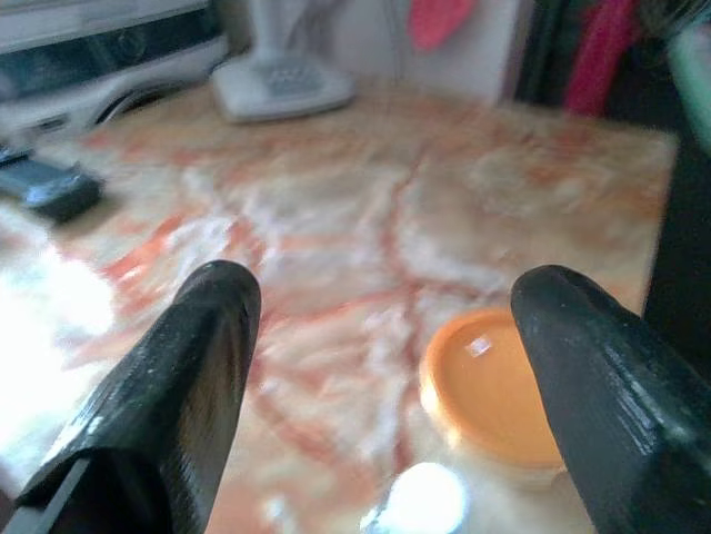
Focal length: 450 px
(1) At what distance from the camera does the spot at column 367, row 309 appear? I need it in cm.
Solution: About 43.6 cm from the camera.
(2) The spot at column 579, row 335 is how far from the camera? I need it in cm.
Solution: Around 7.5 cm.
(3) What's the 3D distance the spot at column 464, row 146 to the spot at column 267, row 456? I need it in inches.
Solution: That's roughly 20.9 in.
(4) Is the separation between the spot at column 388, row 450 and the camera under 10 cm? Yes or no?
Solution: No
